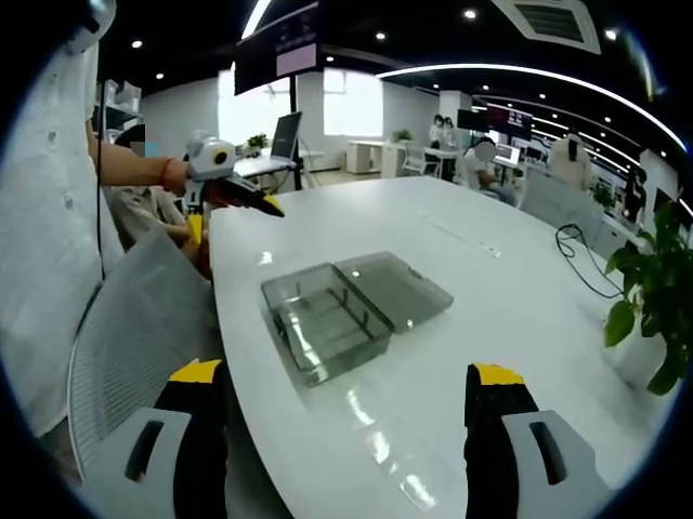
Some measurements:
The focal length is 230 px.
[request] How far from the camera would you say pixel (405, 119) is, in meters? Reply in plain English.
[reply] The camera sees pixel (405, 119) at a depth of 5.103 m.
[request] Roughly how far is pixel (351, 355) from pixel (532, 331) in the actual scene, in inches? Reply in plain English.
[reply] From pixel (351, 355) to pixel (532, 331) it is 11.9 in.
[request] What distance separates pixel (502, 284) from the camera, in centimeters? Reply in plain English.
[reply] From the viewpoint of this photo, pixel (502, 284) is 37.9 cm away.
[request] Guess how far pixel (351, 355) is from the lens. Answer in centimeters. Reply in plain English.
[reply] Measured from the camera, pixel (351, 355) is 22.7 cm away.
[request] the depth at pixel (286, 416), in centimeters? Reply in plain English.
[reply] Pixel (286, 416) has a depth from the camera of 19.7 cm.
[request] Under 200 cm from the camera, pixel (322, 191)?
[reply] yep
